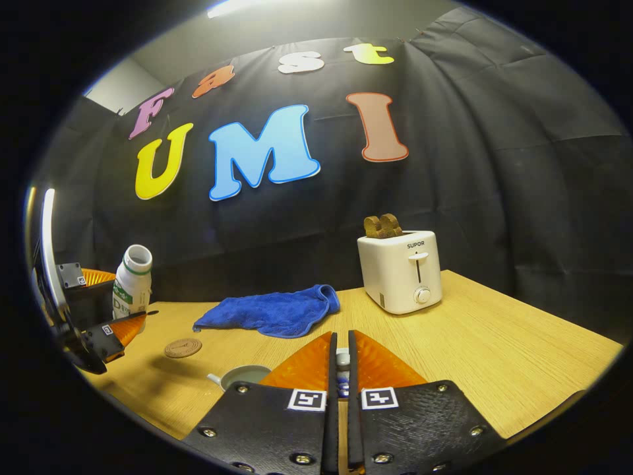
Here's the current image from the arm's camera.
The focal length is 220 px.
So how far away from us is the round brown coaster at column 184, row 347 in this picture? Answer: 32.2 cm
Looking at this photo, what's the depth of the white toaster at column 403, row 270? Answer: 35.0 cm
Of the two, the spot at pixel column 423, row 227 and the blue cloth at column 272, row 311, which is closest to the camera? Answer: The blue cloth at column 272, row 311
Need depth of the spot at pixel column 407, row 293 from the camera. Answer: 35.1 cm
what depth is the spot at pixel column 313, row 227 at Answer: 63.5 cm
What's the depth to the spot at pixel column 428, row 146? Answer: 59.1 cm
